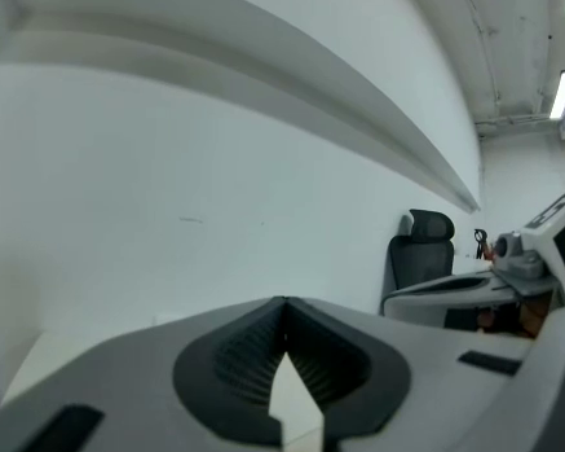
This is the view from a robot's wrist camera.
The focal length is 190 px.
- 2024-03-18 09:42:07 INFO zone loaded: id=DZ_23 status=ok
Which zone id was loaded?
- DZ_23
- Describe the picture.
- A wide-angle view past a gripper's dark fingers shows a white wall with a long ledge, a black office chair and some light-coloured equipment on the right.
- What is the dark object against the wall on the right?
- It is a black office chair with a headrest.
- Tell me the distance between the long ledge at x=263, y=79 and pixel x=442, y=119. Answer in cm.
- approx. 117.2 centimetres
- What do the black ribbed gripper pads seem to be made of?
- They seem to be made of rubber or a similar soft plastic.
